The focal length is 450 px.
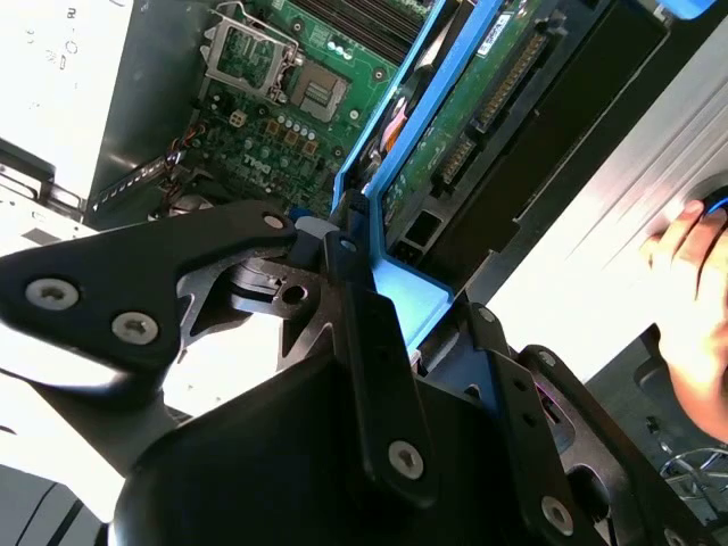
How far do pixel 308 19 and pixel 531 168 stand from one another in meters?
0.308

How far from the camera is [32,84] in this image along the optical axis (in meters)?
0.257

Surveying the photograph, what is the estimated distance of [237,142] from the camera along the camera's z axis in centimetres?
40.6

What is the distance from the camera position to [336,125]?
39.5cm

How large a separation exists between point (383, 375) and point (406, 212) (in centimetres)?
6.7

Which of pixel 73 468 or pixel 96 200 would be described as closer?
pixel 73 468

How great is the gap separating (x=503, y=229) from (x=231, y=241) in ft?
0.246

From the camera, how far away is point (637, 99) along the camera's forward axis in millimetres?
226

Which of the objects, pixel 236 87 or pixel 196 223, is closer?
pixel 196 223

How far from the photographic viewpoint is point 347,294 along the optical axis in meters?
0.095

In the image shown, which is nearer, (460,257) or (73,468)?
(73,468)

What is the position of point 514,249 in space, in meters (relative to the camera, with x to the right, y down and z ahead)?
(0.092, -0.013, 0.272)

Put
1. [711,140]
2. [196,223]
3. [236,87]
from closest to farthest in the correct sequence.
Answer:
1. [196,223]
2. [236,87]
3. [711,140]

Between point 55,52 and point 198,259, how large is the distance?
24.3 cm

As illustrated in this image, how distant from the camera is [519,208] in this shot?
12.4cm

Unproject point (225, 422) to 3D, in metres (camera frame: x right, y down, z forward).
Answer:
(-0.020, 0.022, 0.066)

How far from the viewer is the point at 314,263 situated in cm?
11.6

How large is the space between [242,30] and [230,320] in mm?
319

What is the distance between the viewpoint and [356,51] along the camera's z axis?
365mm

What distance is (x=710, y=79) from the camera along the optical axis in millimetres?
375

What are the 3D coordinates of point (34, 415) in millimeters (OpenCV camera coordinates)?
(-48, 21, 65)

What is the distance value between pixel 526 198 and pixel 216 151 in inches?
13.83

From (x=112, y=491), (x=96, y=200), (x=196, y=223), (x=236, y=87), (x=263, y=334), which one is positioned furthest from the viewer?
(x=263, y=334)
